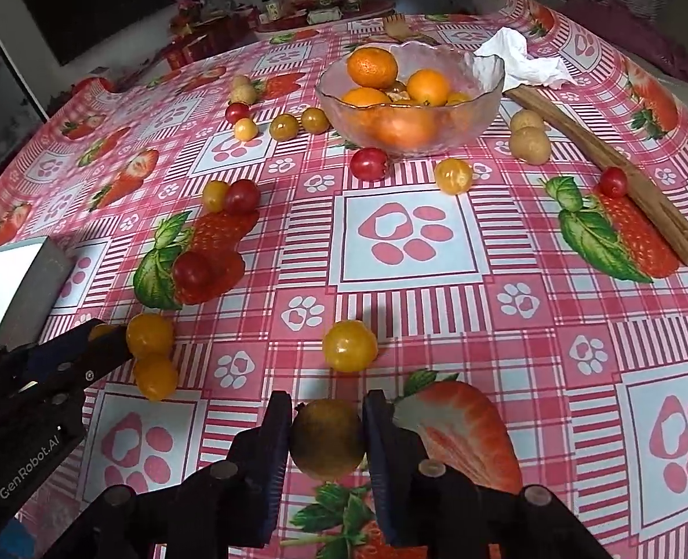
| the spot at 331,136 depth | 10.0 in |
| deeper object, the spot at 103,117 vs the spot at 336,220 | the spot at 103,117 |
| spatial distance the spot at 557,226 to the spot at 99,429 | 10.5 in |
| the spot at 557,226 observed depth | 6.5 in |
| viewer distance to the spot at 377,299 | 6.3 in |
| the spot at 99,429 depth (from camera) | 5.6 in |
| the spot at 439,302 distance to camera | 6.0 in |
